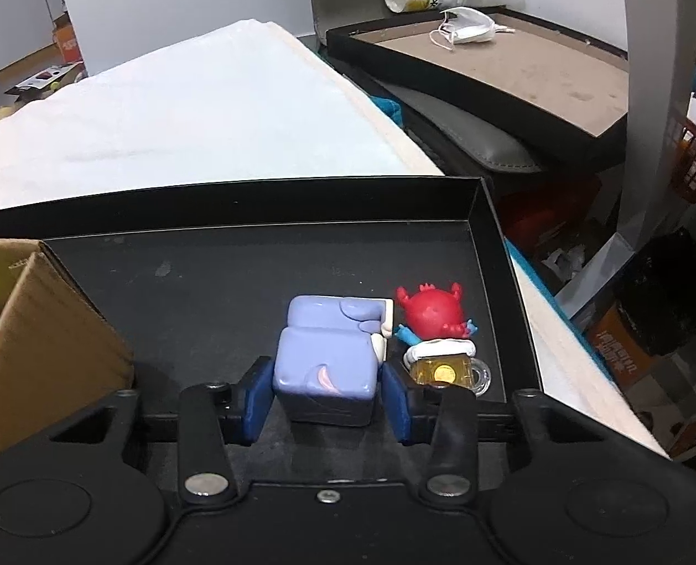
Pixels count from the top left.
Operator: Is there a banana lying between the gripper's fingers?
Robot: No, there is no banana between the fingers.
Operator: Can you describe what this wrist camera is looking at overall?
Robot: A black gripper with blue finger pads is positioned around a lavender block-shaped toy in a shallow black tray. Beside the toy is a small red figure with a yellow mug-like part, and a cardboard box stands at the left. Behind the tray are a white-covered surface and another shallow tray with a white face mask on it.
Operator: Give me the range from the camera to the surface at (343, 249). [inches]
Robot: 9.7 in
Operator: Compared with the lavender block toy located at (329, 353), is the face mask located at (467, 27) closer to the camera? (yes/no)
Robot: no
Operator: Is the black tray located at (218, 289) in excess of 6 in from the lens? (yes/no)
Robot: yes
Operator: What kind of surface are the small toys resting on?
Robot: The bottom of a shallow black tray.
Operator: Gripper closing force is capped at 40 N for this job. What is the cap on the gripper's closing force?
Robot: The closing force is capped at 40 N.
